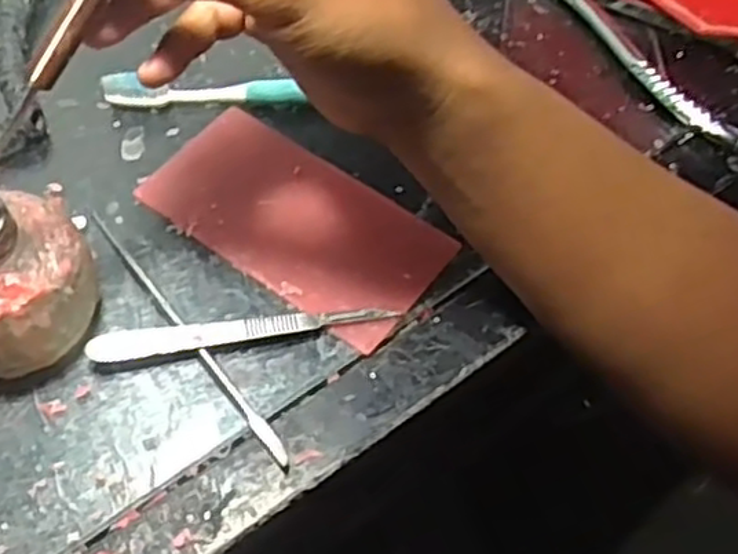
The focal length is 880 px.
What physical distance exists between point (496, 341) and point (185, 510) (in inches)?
6.01

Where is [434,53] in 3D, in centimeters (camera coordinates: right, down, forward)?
(2.3, -7.7, 30.6)

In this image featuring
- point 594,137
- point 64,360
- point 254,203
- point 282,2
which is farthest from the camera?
point 254,203

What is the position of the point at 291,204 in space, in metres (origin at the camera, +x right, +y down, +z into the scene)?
(-0.038, -0.035, 0.426)

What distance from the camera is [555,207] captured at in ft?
1.100

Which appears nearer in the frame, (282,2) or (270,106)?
(282,2)

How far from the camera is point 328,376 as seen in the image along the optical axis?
0.384 m

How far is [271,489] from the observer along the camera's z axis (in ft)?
1.160

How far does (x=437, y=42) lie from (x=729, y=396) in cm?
18.5

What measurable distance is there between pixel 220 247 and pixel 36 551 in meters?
0.155

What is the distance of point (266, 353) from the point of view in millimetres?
385

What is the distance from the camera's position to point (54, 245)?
0.354 meters

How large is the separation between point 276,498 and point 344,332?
0.079 meters

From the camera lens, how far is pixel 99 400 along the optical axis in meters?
0.370

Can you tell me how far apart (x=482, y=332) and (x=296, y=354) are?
0.084 m

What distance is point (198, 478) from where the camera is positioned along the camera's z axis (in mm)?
355

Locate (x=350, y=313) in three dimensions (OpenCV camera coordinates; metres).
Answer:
(-0.008, 0.016, 0.395)

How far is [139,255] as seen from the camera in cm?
40.8

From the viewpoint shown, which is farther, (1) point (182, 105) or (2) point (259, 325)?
(1) point (182, 105)

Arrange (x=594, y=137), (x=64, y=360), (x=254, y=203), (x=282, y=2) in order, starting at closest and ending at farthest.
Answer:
(x=282, y=2)
(x=594, y=137)
(x=64, y=360)
(x=254, y=203)

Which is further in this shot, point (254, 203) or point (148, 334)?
point (254, 203)

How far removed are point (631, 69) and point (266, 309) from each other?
243 millimetres

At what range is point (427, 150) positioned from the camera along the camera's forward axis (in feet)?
1.107
